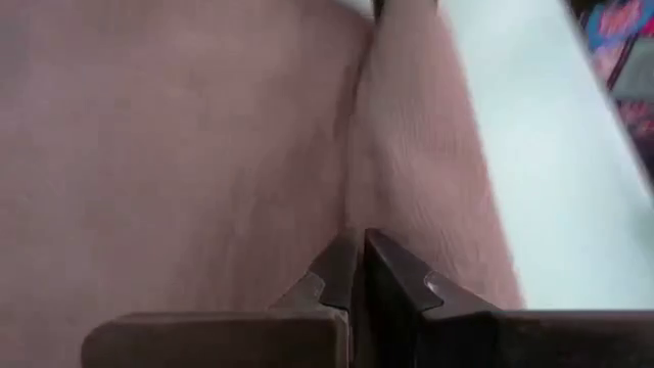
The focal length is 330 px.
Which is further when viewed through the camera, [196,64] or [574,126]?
[574,126]

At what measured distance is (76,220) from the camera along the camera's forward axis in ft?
0.365

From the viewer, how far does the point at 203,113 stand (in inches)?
5.51

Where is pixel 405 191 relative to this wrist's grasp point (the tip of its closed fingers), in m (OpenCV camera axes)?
(0.015, -0.018, 0.002)

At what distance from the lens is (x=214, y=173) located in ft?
0.437

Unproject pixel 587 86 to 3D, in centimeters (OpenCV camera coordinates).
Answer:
(28.2, -11.1, 35.9)

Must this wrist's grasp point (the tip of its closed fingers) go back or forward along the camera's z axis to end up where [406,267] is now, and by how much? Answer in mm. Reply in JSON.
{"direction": "back", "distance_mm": 34}

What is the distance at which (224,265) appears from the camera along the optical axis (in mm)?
123

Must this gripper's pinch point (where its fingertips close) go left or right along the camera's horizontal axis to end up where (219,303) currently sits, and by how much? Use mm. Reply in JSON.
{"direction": "left", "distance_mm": 50}

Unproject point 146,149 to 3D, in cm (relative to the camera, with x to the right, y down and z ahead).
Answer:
(-7.1, -1.5, 12.8)

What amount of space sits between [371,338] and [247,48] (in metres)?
0.136

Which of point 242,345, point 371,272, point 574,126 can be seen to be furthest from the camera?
point 574,126

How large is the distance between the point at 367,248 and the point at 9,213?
0.114 m

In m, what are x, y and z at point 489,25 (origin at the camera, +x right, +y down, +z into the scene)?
(0.147, -0.149, 0.301)

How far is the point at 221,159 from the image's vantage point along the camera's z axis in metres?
0.136

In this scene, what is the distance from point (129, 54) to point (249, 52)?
0.050m

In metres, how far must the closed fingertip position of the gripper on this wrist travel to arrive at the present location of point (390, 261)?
0.031

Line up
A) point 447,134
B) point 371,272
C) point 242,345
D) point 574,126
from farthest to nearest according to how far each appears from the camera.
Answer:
1. point 574,126
2. point 447,134
3. point 371,272
4. point 242,345

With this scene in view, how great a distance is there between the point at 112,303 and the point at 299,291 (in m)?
0.078

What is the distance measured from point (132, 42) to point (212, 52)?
0.105 feet

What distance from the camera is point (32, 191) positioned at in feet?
0.358

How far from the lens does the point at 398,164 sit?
115mm

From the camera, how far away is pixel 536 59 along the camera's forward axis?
32.3 cm

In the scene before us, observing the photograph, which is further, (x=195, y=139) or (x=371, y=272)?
(x=195, y=139)

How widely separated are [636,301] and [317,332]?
320 millimetres

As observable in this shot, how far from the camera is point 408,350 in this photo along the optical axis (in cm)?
6.3
